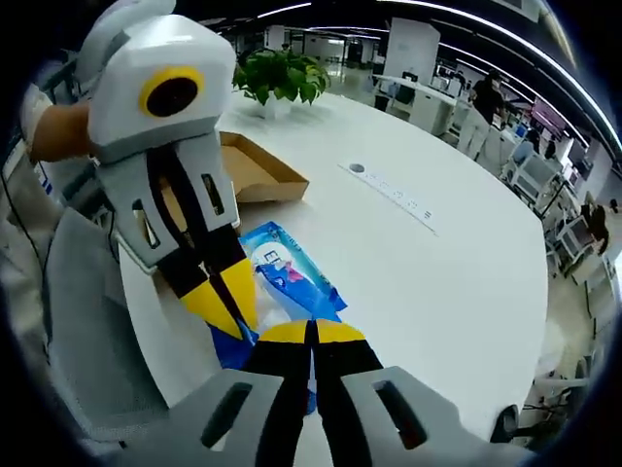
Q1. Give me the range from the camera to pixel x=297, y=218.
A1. The distance between the lens and pixel x=297, y=218 is 38.3 centimeters.

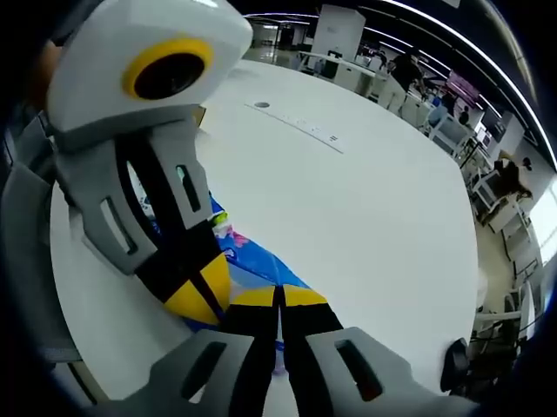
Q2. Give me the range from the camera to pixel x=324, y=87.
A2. The distance between the lens and pixel x=324, y=87 is 67.0 centimeters.

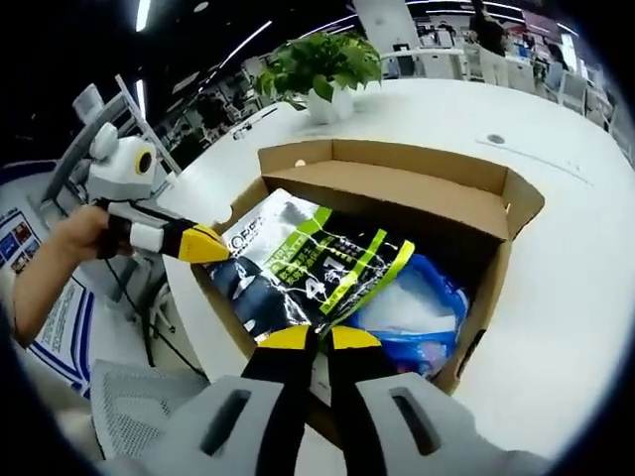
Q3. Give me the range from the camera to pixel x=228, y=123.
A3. The distance between the lens and pixel x=228, y=123 is 465.9 centimeters.

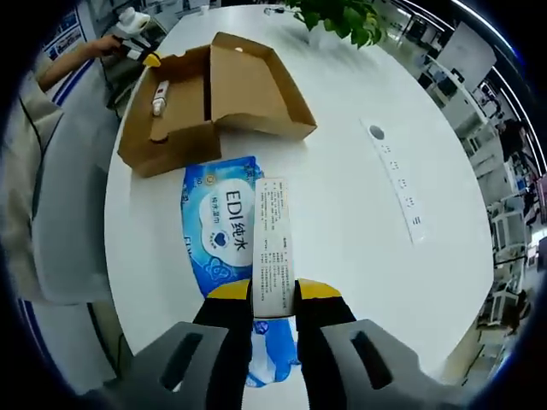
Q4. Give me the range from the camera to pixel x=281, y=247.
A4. The distance between the lens and pixel x=281, y=247 is 11.8 centimeters.

